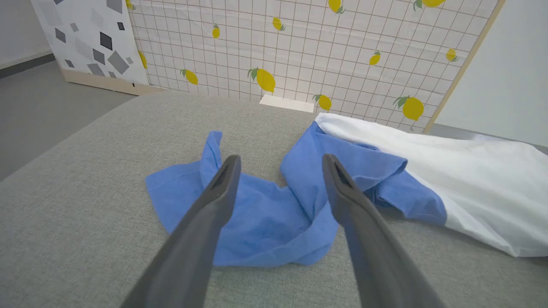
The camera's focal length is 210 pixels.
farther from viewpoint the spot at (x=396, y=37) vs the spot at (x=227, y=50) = The spot at (x=227, y=50)
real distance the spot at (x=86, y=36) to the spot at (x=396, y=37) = 129.7 centimeters
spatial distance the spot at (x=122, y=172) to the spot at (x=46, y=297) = 12.4 centimeters
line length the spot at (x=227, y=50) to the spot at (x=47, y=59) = 145.1 centimeters
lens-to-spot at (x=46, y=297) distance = 13.2 centimeters
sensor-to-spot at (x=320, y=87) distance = 84.1 centimeters
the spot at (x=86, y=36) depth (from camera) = 92.4 centimeters
